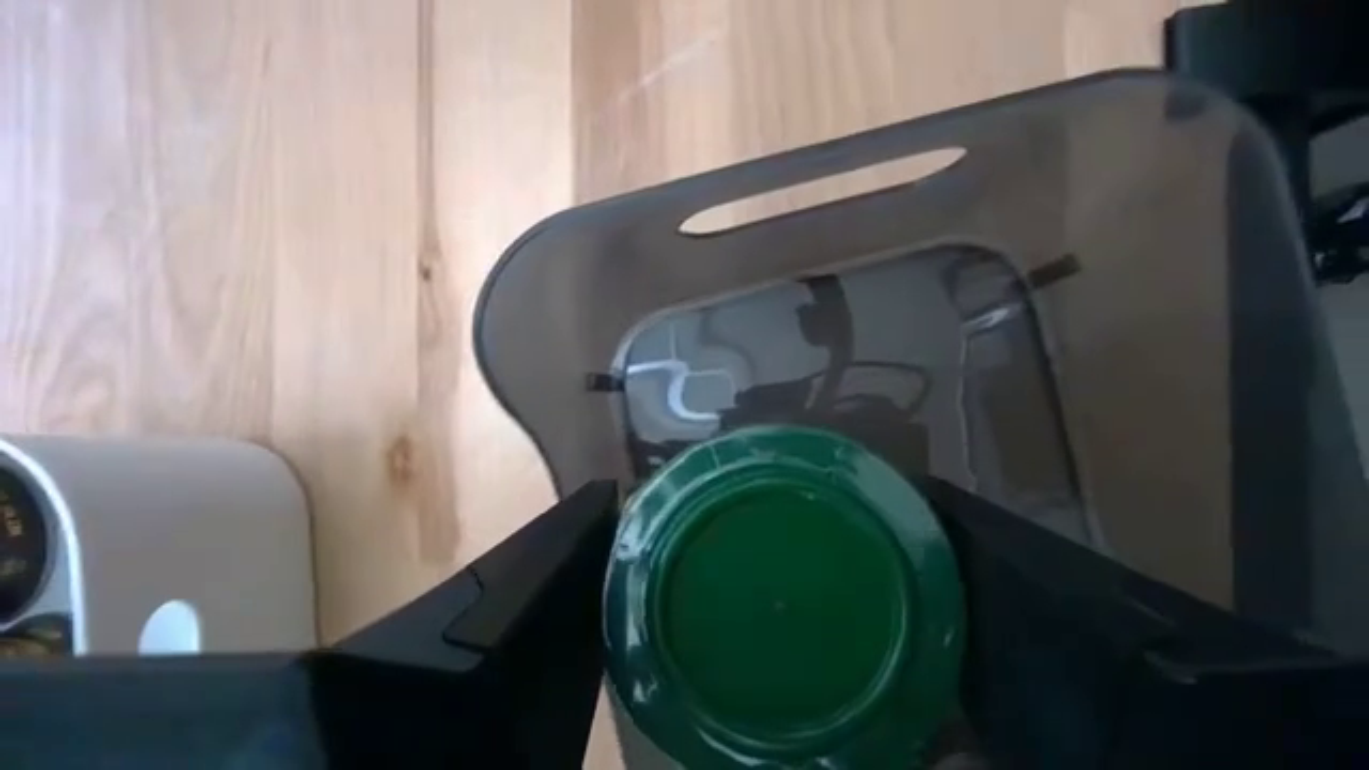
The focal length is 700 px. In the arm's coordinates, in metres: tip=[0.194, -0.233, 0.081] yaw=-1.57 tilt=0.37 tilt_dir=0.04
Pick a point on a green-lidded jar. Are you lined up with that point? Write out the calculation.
Green-lidded jar: at (786, 606)
Going straight down, the gripper lands at: (754, 513)
Offset right in the picture ~ 0.001 m
Offset up in the picture ~ -0.007 m
Picture right, in the arm's axes = (cos(yaw), sin(yaw)) = (cos(-1.57), sin(-1.57)) = (0.001, -1.000)
Picture up, in the arm's axes = (-sin(yaw), cos(yaw)) = (1.000, 0.001)
Move = offset right * picture right + offset up * picture up = 0.001 * (0.001, -1.000) + (-0.007) * (1.000, 0.001) = (-0.007, -0.001) m
Target = tip + move = (0.194, -0.233) + (-0.007, -0.001) = (0.187, -0.234) m
Length of the move = sqrt((-0.007)**2 + (-0.001)**2) = 0.007 m
Lined up (within 0.02 m)? 0.007 < 0.02, so yes
